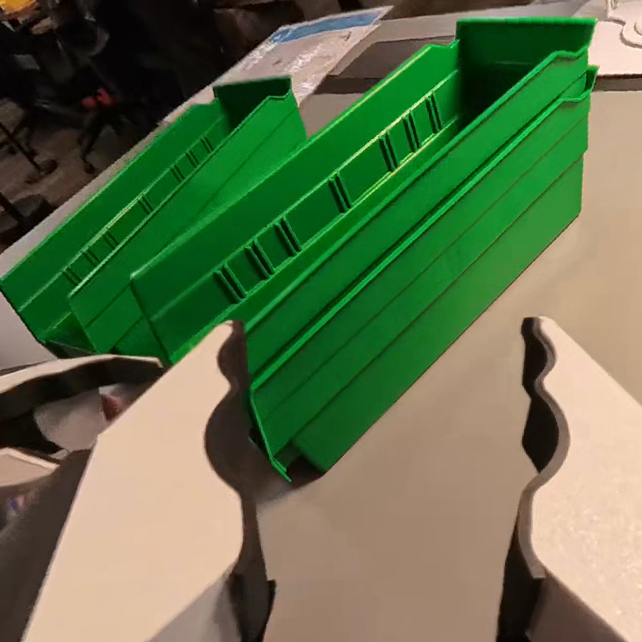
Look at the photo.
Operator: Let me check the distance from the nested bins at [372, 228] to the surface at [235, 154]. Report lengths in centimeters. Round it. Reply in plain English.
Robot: The straight-line distance between the nested bins at [372, 228] and the surface at [235, 154] is 25 cm.
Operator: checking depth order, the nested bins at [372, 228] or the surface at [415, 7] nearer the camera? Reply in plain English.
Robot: Looking at the nested bins at [372, 228] and the surface at [415, 7], what sits nearer the lens is the nested bins at [372, 228].
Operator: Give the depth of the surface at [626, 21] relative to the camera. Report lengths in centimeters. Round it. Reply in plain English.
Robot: The depth of the surface at [626, 21] is 53 cm.
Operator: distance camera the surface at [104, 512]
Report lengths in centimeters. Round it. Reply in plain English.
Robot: From the viewpoint of this photo, the surface at [104, 512] is 8 cm away.
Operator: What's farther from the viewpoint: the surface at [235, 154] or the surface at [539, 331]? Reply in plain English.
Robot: Between the surface at [235, 154] and the surface at [539, 331], the one lying at greater depth is the surface at [235, 154].
